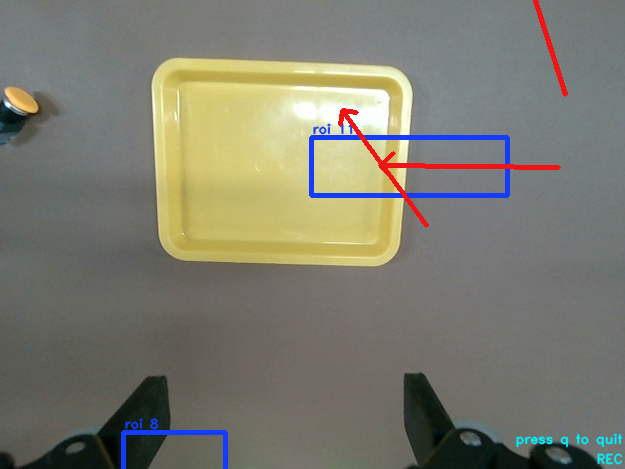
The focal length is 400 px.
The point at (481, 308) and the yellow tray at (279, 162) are 37 cm apart.
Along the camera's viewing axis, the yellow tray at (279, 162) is 55 cm out.
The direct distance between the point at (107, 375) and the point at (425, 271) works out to 52 cm.
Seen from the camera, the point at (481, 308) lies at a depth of 60 cm.
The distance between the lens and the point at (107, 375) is 63 cm.
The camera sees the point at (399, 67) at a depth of 53 cm.
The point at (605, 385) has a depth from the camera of 63 cm.
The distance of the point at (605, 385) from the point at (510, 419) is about 16 cm.
